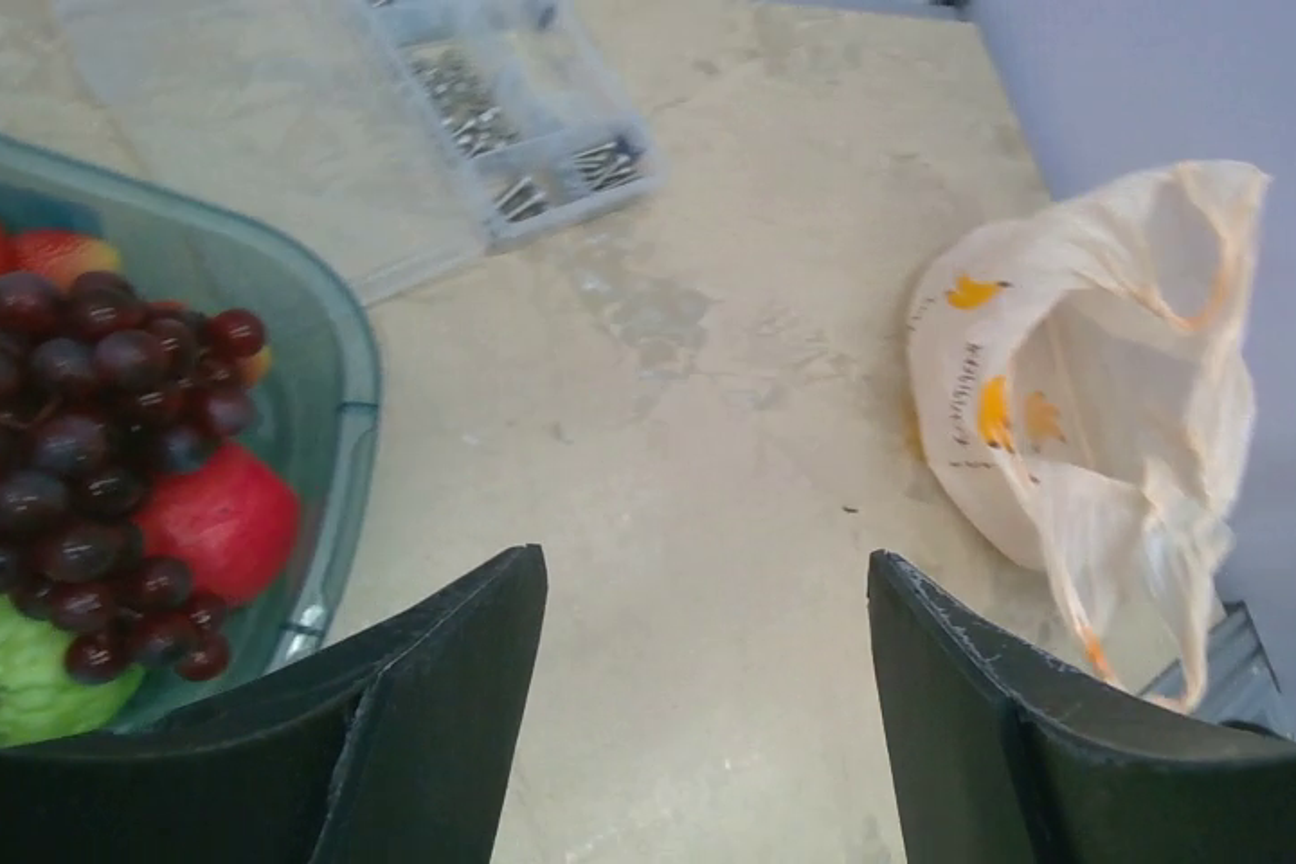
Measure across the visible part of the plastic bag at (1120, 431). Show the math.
True size ≈ 24.5 cm
Edges: (918, 419), (1250, 439)
Size in the image = sqrt((1250 - 918)^2 + (439 - 419)^2) = 333 px
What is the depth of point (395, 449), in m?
0.429
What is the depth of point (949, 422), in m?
0.568
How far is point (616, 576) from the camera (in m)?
0.477
